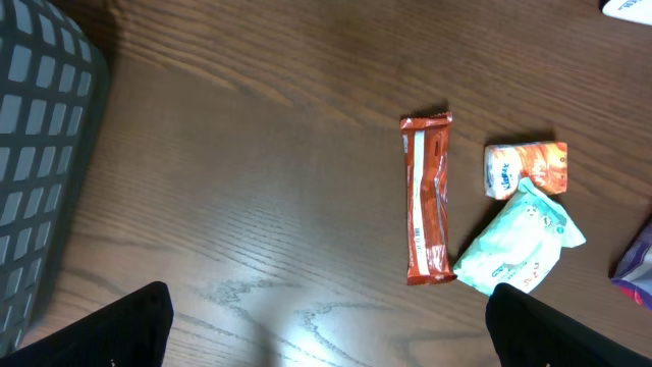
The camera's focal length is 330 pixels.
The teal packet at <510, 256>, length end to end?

11.5 centimeters.

